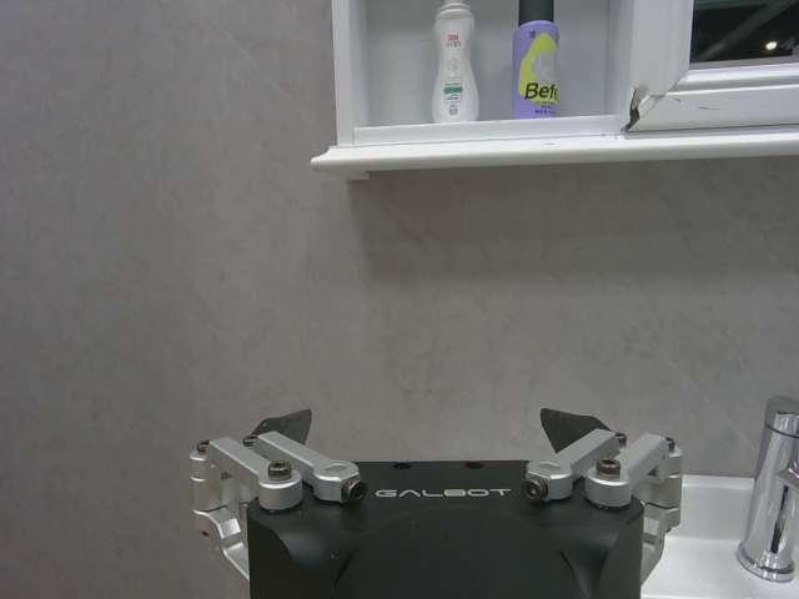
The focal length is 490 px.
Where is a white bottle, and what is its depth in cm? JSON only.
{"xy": [456, 100], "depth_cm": 50.6}
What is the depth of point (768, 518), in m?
0.51
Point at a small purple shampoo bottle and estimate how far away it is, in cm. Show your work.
Pixel: (537, 94)
Endpoints: (513, 59), (556, 59)
Size in the image = 556 - 513 = 43 px
Physical size ~ 4.1 cm
Depth = focal length * physical size / size in the image = 490 * 4.1 / 43 = 46.7 cm
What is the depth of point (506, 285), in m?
0.59
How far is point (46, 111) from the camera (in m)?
0.64
